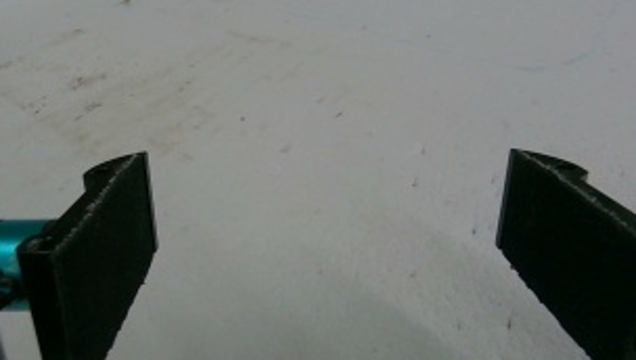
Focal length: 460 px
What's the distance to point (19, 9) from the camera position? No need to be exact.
13 inches
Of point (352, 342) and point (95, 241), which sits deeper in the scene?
point (352, 342)
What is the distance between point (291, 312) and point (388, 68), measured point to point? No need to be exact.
6 inches
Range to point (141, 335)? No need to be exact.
5 inches
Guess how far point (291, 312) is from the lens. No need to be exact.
5 inches
